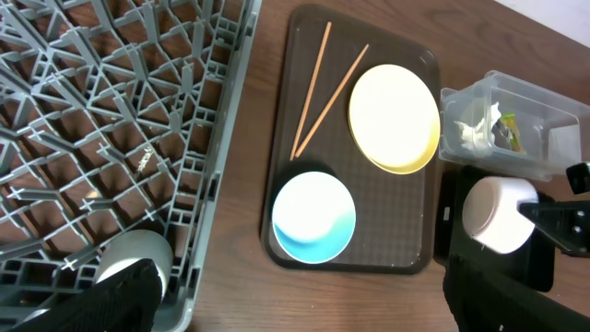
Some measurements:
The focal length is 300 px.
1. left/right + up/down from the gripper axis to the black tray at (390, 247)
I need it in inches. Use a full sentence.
In gripper coordinates, pointing the fingers straight at the black tray at (390, 247) calls for a shift of 6.0 inches right and 10.4 inches down.
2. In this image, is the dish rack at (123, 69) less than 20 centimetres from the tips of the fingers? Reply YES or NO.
NO.
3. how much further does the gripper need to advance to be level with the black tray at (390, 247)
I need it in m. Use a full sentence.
Along where the gripper points, the separation between its tips and the black tray at (390, 247) is 0.313 metres.
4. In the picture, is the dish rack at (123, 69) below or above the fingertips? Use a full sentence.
The dish rack at (123, 69) appears above the fingertips in the picture.
